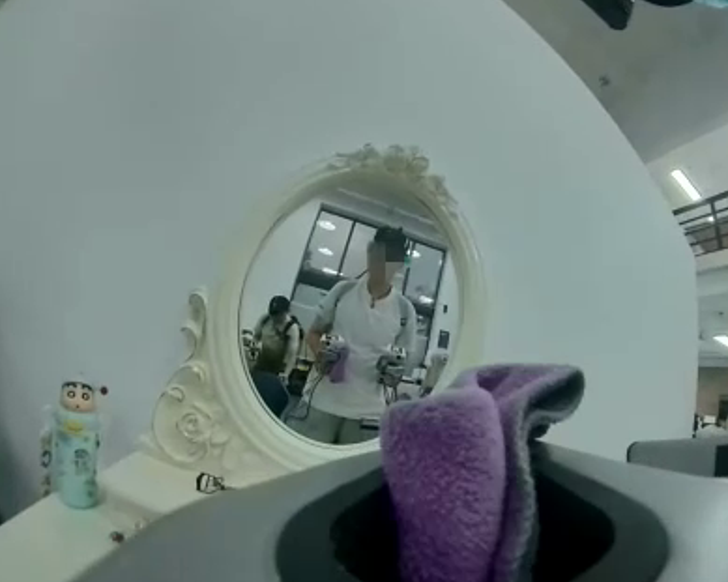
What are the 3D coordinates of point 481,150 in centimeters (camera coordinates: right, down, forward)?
(29.9, -39.2, 68.3)

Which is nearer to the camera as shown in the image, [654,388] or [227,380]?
[227,380]

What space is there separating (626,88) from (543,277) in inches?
196.68

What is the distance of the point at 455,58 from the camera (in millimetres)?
742

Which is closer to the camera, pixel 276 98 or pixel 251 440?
pixel 251 440

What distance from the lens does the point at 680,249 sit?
90.7 cm

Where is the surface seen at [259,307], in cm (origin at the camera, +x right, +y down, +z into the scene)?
(-20.8, 3.2, 57.7)

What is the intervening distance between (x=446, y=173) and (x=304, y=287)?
0.422 m

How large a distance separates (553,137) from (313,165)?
0.810 m

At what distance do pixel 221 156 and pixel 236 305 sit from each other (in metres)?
0.305

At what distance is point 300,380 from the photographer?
0.580 meters

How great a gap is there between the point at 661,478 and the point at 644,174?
1.714 m

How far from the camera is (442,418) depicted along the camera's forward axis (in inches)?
2.53

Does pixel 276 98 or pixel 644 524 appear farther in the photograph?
pixel 276 98

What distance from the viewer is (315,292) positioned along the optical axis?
0.616m

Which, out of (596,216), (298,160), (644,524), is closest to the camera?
(644,524)

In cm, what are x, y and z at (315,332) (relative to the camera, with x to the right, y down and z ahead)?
(-10.3, 8.5, 60.7)

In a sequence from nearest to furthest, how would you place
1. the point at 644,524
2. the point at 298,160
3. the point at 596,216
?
the point at 644,524 → the point at 298,160 → the point at 596,216

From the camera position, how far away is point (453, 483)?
0.182 ft

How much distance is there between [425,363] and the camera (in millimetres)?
609

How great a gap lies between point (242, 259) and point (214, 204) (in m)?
0.123

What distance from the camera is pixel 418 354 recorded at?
616 mm

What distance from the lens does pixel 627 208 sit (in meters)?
0.815
